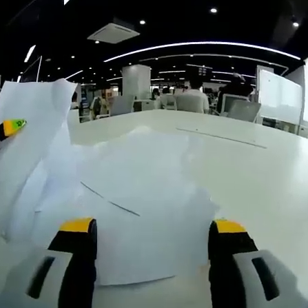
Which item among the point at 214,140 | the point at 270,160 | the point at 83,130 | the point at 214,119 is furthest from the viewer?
the point at 214,119

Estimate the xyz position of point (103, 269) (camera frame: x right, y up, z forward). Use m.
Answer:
(-0.037, -0.085, 0.077)

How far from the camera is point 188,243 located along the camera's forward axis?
0.102 m

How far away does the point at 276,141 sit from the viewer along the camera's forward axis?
40.2cm

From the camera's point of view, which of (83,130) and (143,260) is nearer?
(143,260)

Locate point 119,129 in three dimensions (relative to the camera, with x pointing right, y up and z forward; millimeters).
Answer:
(-116, 82, 479)

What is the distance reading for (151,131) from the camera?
44.8 centimetres

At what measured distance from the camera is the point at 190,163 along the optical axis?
0.793 ft

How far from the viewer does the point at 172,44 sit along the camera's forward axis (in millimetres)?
3370

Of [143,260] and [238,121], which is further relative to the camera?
[238,121]

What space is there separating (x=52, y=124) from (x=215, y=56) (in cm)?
574.4

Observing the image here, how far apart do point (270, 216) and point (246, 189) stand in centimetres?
5.9

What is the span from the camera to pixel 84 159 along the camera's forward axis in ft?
0.844

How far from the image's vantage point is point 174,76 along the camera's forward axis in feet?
17.250

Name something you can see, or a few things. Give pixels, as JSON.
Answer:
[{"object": "white counter", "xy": [290, 182]}]

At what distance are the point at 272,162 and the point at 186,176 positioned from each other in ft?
0.719

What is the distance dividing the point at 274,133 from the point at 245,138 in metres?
0.333

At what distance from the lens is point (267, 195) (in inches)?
5.83
